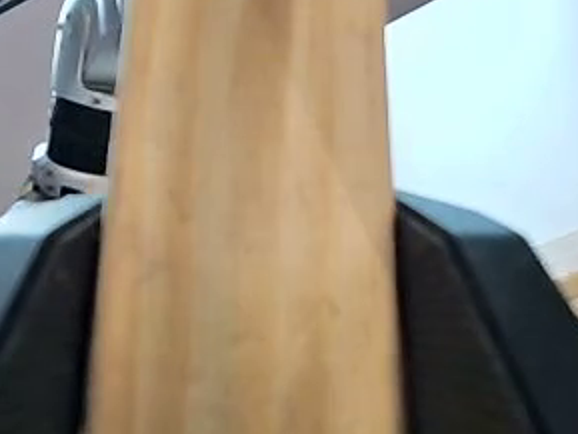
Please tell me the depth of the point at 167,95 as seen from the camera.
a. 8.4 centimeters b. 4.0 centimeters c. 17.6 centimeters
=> a. 8.4 centimeters
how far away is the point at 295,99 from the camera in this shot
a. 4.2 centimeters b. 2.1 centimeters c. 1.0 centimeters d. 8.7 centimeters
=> d. 8.7 centimeters
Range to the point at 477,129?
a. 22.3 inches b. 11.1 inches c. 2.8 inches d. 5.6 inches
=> a. 22.3 inches
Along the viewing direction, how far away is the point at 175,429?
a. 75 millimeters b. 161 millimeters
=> a. 75 millimeters
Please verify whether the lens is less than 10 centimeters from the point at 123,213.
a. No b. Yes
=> b. Yes
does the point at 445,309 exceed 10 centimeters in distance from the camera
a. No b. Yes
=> a. No
